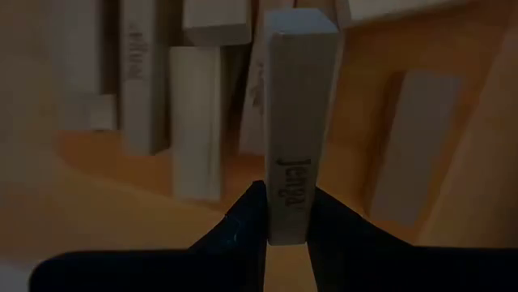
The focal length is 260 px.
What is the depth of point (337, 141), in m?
0.145
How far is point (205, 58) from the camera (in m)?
0.111
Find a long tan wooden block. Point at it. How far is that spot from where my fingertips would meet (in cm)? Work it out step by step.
Where the fingertips would meet: pixel (287, 192), depth ≈ 10.9 cm
Long tan wooden block: pixel (301, 32), depth ≈ 5.5 cm
Forward = object depth - fingertip depth = 5.5 - 10.9 = -5.4 cm
Right of the fingertips ≈ -0.2 cm
Down from the fingertips ≈ -4.3 cm
Straight-line distance = √(forward² + right² + down²) = √((-5.4)² + (-0.2)² + (-4.3)²) = 6.9 cm
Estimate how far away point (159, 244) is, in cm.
17.8
